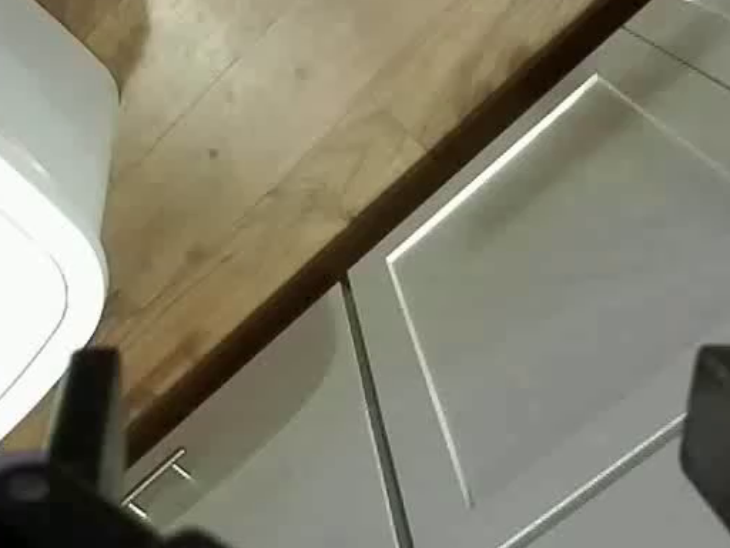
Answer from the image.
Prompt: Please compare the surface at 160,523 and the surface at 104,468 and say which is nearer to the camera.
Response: the surface at 104,468

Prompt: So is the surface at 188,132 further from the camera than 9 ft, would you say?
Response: no

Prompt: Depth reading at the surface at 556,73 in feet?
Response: 4.5 ft

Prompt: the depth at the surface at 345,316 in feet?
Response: 4.0 ft

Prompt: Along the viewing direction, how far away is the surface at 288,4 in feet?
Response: 4.2 ft

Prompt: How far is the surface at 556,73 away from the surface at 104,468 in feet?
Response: 4.2 ft

